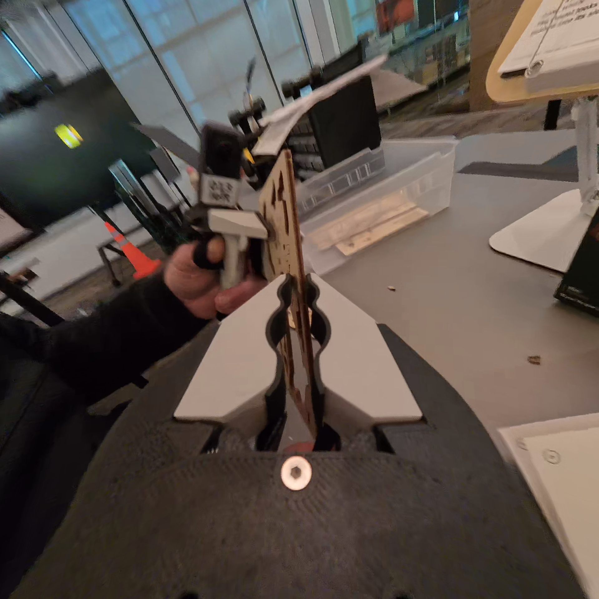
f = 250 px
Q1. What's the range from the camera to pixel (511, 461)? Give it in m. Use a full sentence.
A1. The camera sees pixel (511, 461) at a depth of 0.176 m.

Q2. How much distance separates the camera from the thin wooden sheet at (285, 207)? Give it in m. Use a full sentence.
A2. The distance from the camera to the thin wooden sheet at (285, 207) is 0.146 m.

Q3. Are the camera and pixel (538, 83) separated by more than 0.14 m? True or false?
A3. true

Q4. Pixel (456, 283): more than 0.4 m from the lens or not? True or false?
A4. false

